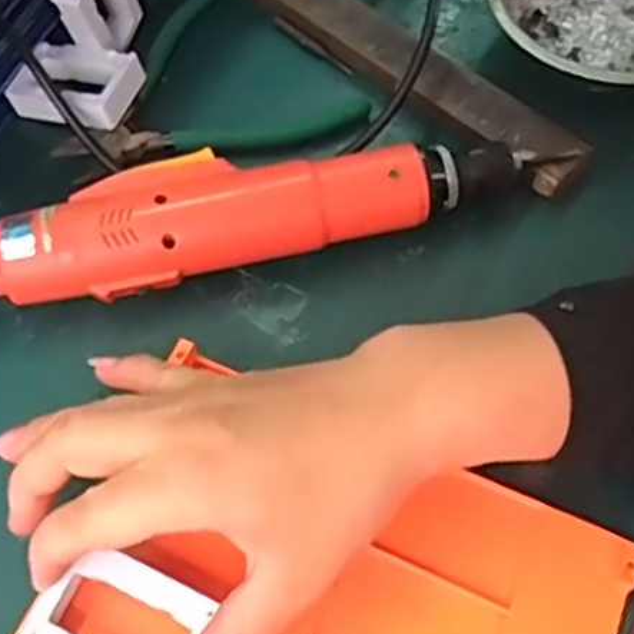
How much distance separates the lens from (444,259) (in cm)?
40.5

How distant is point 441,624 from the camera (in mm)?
325

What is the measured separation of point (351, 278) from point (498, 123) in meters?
0.107

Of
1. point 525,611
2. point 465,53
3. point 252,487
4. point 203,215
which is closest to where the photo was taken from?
point 252,487

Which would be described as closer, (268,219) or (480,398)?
(480,398)

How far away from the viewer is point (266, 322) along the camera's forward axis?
1.269ft

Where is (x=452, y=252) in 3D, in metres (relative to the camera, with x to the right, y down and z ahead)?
(0.063, -0.030, 0.407)

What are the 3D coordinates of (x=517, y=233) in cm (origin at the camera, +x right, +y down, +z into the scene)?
(9.5, -4.0, 41.3)

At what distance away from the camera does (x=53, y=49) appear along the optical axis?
1.476 feet

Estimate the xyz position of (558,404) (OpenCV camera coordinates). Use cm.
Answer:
(8.3, 3.0, 30.8)

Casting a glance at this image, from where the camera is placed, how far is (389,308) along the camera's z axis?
39.6cm

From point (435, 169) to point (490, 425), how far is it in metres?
0.134

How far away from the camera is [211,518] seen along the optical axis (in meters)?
0.283

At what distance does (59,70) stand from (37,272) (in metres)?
0.148

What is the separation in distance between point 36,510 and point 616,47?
35.6 cm

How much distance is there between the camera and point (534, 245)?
41.5 cm

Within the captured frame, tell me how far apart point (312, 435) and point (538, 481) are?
0.105 m

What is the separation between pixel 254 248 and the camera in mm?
378

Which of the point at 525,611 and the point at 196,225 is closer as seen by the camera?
the point at 525,611

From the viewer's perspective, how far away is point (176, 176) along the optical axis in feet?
1.240

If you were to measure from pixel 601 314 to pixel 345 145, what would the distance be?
6.76 inches

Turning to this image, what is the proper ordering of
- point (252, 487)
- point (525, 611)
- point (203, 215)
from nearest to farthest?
point (252, 487)
point (525, 611)
point (203, 215)
